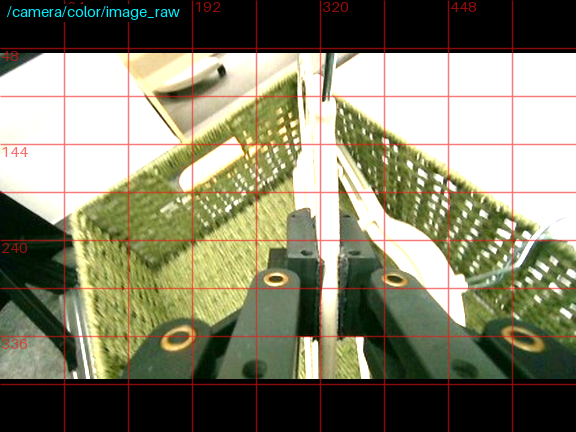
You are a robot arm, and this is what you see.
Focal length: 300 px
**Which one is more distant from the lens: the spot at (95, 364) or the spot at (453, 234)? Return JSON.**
{"estimate": "spot at (453, 234)"}

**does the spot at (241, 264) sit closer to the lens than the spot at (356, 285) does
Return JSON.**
{"estimate": false}

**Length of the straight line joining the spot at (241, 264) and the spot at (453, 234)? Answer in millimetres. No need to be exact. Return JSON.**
{"estimate_mm": 210}

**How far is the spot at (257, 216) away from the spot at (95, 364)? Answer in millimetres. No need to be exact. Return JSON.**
{"estimate_mm": 212}

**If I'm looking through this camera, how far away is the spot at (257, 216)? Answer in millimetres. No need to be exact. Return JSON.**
{"estimate_mm": 354}

